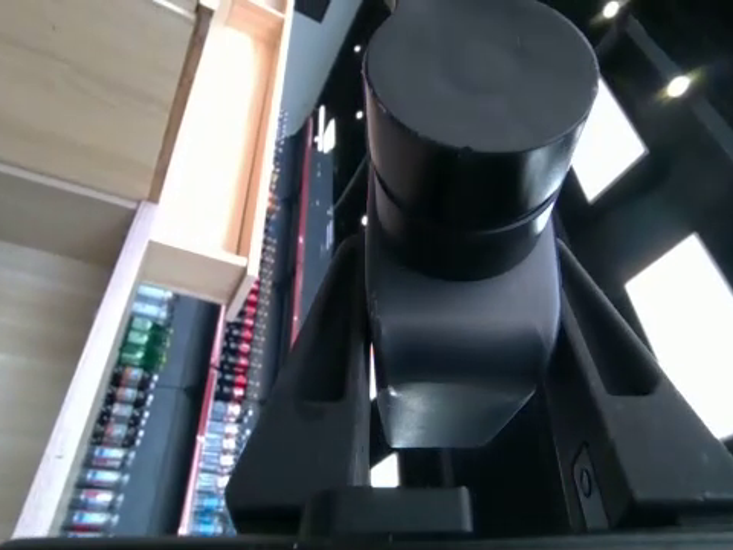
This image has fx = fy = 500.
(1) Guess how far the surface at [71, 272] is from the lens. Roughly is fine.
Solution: It's about 81 centimetres away.
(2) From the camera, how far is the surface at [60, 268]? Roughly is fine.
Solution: Estimated at 82 centimetres.
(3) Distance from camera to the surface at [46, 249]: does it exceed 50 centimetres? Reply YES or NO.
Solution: YES
